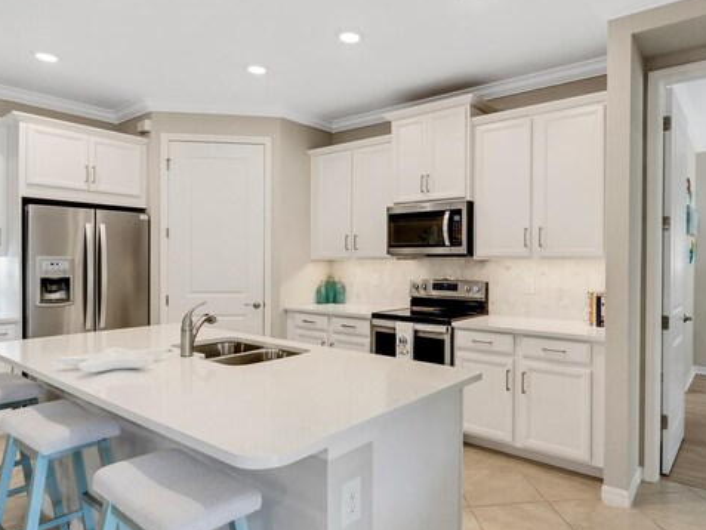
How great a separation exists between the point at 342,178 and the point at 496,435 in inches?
102

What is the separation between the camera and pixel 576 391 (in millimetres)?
2889

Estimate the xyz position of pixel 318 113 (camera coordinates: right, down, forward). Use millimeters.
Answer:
(-310, -1423, 4708)

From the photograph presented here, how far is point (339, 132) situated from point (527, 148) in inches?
87.7

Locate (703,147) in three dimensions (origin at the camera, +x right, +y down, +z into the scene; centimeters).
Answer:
(398, -134, 536)

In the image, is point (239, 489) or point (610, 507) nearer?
point (239, 489)

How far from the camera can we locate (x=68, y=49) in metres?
3.40

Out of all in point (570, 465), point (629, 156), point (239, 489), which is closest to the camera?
point (239, 489)

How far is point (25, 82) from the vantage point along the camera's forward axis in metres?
4.05

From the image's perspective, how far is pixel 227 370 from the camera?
2060mm

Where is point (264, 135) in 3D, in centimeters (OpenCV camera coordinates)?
(-79, -116, 455)

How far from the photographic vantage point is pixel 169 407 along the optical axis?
1574 millimetres

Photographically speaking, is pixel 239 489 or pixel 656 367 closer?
pixel 239 489

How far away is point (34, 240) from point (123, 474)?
3024mm

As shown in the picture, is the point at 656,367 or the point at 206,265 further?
the point at 206,265

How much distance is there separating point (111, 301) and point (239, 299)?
99 centimetres

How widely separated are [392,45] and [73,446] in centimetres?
272

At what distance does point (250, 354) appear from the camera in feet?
8.46

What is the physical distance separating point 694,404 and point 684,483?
1.92 m

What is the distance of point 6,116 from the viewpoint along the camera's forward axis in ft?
13.1

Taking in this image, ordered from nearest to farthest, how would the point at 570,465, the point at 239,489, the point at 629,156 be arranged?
1. the point at 239,489
2. the point at 629,156
3. the point at 570,465

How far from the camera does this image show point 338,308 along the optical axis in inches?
177

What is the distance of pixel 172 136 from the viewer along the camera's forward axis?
4443mm
